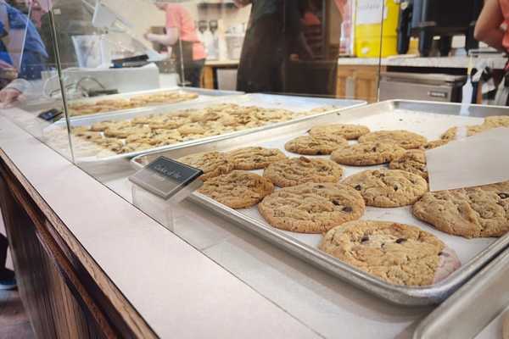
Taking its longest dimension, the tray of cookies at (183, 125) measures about 20.4 in.
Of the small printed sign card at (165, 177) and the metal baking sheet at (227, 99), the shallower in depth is the small printed sign card.
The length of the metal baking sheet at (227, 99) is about 23.7 in.
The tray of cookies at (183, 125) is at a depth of 38.1 in.
